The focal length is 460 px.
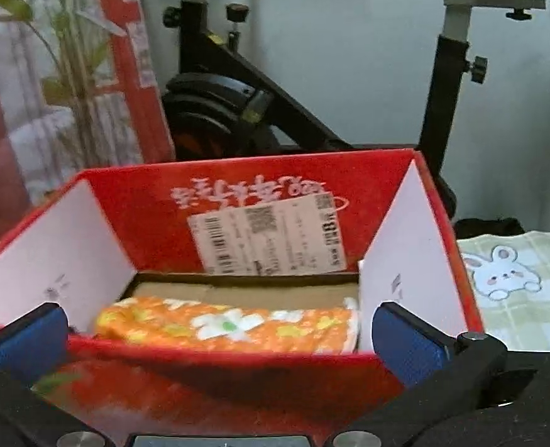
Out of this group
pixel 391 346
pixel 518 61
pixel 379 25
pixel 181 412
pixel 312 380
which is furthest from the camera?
pixel 379 25

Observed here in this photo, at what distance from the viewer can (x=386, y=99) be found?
1.191 metres

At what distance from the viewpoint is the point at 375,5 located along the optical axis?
108.7cm

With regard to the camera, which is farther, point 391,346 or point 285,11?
point 285,11

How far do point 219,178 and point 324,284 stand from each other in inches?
5.30

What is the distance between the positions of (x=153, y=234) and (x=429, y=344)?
1.199ft

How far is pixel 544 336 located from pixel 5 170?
78.4cm

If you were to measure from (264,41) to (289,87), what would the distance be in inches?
5.84

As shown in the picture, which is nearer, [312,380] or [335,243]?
[312,380]

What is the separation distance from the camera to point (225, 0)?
124.5 cm

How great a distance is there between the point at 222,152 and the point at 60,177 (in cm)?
42.7

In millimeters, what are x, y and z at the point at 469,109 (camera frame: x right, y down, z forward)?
(508, -285, 1117)

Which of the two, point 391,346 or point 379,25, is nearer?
point 391,346

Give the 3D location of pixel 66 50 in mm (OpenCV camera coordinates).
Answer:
(-381, -320, 768)

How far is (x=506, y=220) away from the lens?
1203 mm

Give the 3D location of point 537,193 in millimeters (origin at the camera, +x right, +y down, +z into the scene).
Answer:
(721, -69, 1137)

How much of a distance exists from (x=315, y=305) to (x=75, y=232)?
0.719 feet

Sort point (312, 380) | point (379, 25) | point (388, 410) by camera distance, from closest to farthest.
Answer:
point (388, 410), point (312, 380), point (379, 25)

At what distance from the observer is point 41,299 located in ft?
1.068

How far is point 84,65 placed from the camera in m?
0.810

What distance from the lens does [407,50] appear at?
43.72 inches

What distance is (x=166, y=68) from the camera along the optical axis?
112.2cm

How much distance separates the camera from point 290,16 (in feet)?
3.911
